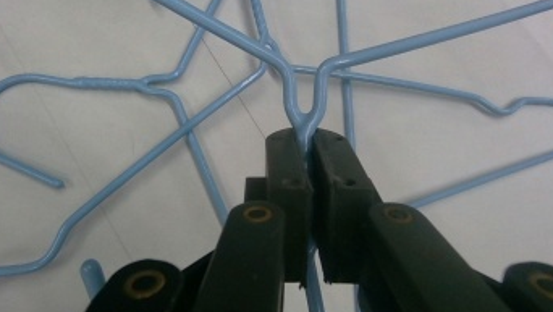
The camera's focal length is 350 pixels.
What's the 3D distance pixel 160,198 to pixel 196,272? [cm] 12.8
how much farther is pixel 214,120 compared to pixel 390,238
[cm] 13.3
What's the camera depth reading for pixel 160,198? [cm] 18.4
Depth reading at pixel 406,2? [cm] 23.1
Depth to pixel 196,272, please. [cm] 6.5
